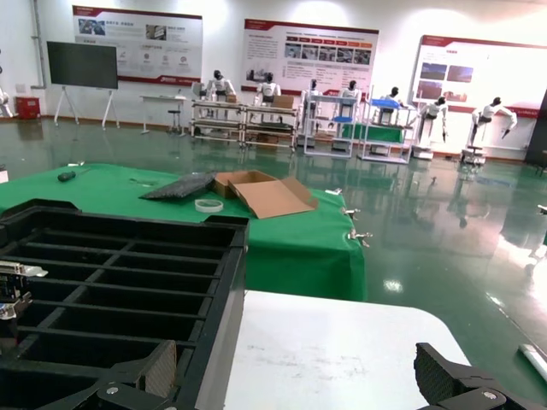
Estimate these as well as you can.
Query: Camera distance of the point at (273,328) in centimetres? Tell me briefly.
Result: Somewhere near 53 centimetres.
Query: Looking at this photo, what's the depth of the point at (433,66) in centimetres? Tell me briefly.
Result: Its depth is about 648 centimetres.
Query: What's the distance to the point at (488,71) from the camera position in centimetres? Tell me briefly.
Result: It's roughly 643 centimetres from the lens.
